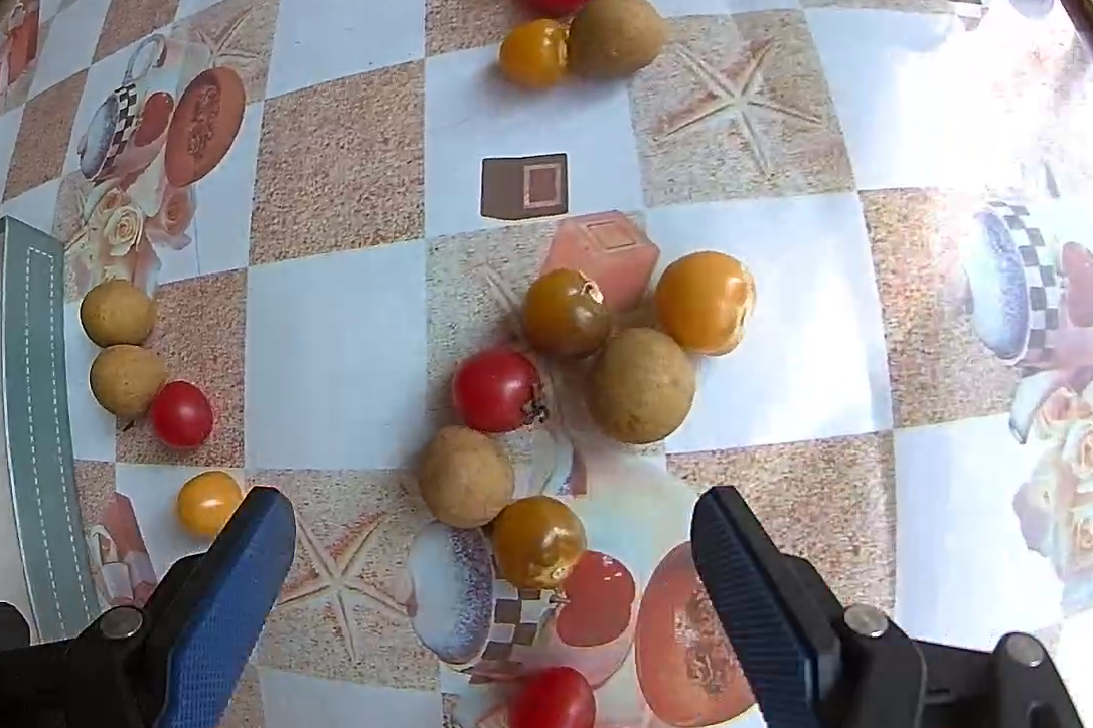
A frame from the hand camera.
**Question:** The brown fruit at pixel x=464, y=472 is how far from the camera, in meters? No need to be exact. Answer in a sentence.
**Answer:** Looking through the camera, the brown fruit at pixel x=464, y=472 is about 0.14 meters away.

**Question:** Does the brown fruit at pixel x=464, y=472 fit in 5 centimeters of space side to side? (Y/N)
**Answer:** Y

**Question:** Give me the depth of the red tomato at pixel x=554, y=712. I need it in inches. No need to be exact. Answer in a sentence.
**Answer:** The camera is separated from the red tomato at pixel x=554, y=712 by 5 inches.

